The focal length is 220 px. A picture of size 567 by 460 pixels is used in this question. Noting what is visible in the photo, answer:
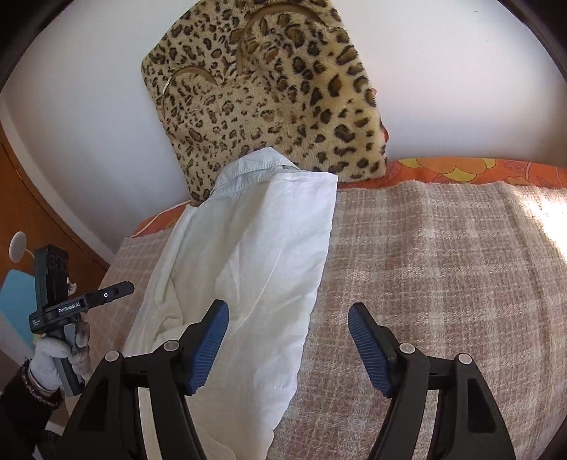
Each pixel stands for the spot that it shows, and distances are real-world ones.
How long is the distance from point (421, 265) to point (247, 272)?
0.145 metres

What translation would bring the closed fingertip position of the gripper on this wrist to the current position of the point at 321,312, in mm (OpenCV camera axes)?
(27, 18, 36)

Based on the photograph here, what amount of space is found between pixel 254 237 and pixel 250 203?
0.280 feet

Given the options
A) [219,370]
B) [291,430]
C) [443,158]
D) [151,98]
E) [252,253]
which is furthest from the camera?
[151,98]

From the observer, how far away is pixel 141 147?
0.448 meters

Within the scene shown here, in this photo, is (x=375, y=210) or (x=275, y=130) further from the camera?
(x=275, y=130)

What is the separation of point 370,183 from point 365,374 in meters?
0.209

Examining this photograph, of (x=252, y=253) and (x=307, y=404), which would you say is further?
(x=252, y=253)

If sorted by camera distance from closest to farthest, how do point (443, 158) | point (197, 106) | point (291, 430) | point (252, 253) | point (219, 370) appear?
point (291, 430)
point (219, 370)
point (252, 253)
point (443, 158)
point (197, 106)

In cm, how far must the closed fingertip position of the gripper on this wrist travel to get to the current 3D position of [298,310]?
3.4

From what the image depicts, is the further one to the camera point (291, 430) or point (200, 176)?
point (200, 176)

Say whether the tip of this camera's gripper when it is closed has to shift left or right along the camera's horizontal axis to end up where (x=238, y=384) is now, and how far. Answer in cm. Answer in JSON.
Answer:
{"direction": "left", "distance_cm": 3.6}

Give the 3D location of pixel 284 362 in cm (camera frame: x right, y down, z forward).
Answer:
(-0.1, 8.2, 13.4)

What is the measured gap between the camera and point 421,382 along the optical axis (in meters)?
0.050

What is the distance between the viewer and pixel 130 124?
0.390 metres

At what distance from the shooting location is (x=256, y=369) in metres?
0.134

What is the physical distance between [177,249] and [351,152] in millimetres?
258

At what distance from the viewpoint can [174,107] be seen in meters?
0.294

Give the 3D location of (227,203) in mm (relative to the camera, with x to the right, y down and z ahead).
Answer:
(-84, -58, 304)

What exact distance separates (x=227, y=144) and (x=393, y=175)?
0.811 feet

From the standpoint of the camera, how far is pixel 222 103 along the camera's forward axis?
0.268 m

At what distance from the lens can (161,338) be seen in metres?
0.189

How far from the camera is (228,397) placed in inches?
5.07

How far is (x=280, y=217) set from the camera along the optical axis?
197 mm

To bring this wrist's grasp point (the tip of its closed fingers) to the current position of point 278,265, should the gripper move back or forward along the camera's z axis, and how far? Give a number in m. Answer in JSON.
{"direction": "forward", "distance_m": 0.052}

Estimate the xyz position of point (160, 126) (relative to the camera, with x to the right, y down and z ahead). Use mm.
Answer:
(-288, -272, 386)

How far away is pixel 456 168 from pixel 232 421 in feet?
1.168
